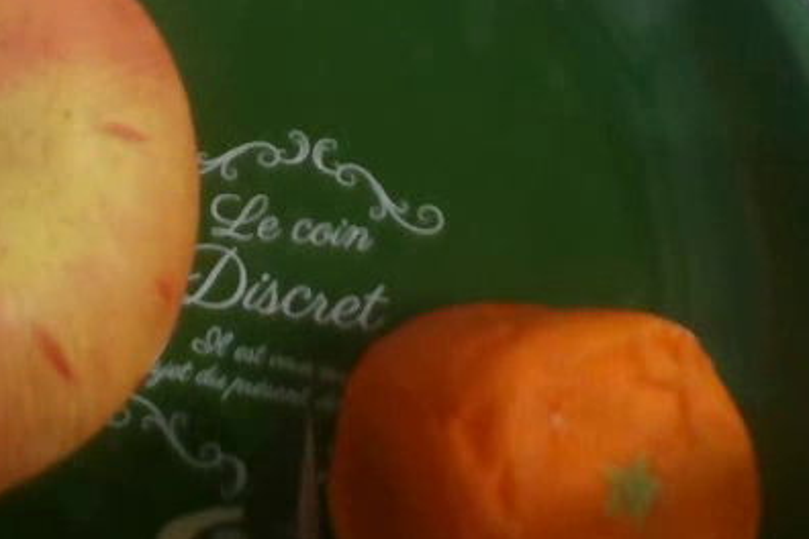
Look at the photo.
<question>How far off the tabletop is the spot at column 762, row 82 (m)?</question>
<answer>0.023</answer>
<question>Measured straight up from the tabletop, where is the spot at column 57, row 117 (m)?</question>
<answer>0.067</answer>
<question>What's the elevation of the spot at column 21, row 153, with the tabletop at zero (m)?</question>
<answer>0.068</answer>
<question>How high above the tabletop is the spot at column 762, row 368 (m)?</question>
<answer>0.016</answer>
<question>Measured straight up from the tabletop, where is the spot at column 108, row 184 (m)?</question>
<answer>0.066</answer>
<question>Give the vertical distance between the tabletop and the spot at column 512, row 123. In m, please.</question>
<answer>0.000</answer>
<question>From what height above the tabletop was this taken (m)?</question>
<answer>0.207</answer>
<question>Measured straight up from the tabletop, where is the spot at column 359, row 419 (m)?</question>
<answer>0.017</answer>
